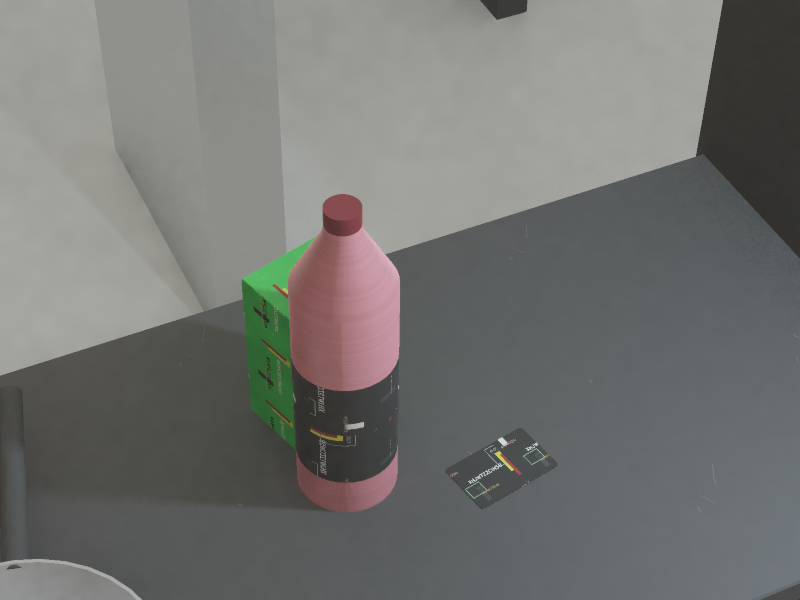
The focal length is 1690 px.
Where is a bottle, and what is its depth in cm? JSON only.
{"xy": [345, 363], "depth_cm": 131.6}
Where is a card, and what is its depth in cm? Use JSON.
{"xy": [501, 468], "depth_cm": 148.3}
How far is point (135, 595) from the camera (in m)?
1.331
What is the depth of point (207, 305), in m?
2.894
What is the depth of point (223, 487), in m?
1.466
